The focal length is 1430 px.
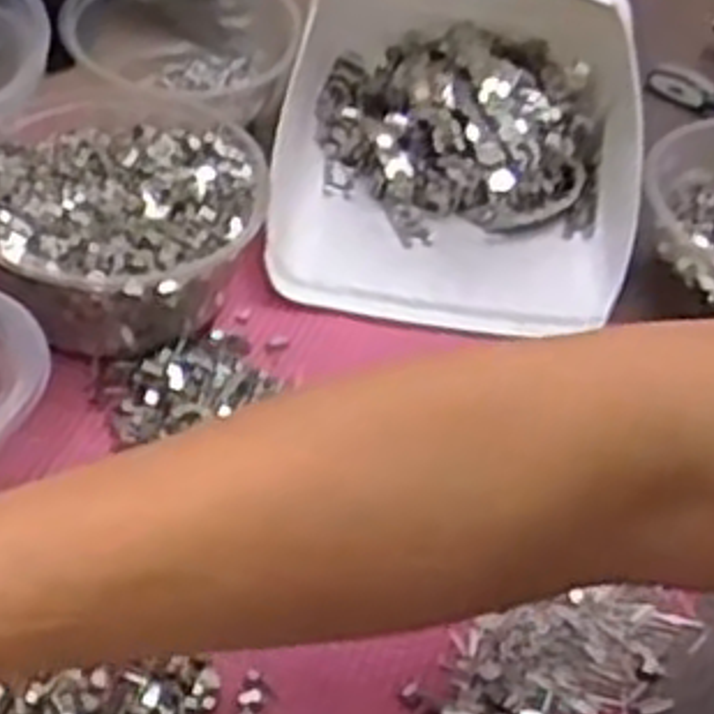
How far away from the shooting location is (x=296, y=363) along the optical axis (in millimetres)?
554

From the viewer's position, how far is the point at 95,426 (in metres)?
0.519

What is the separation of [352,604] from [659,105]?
0.432 meters

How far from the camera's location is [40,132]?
21.98 inches

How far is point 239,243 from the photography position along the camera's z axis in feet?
1.729

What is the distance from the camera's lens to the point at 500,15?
2.129 feet

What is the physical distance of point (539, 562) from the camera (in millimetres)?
382

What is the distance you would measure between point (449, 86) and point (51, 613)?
1.240 feet

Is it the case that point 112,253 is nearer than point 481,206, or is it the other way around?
point 112,253

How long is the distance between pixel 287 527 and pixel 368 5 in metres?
0.360

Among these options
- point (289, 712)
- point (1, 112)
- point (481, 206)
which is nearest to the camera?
point (289, 712)

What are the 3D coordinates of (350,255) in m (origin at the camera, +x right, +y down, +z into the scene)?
(-0.003, -0.042, 0.590)

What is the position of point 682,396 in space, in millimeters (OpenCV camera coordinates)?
(83, 10, 369)

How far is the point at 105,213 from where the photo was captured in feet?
1.712

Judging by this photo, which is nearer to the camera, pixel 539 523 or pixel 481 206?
pixel 539 523

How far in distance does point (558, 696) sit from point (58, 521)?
198mm

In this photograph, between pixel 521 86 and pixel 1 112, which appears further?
pixel 521 86

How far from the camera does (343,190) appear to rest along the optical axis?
2.046ft

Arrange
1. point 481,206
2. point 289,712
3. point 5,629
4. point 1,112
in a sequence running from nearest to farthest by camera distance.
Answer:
point 5,629 → point 289,712 → point 1,112 → point 481,206

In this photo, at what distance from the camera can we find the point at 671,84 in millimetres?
717

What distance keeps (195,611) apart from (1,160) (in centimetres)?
25.5

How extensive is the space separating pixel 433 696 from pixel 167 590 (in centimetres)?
15.1

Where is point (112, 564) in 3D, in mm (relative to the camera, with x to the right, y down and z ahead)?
(-56, 47, 331)
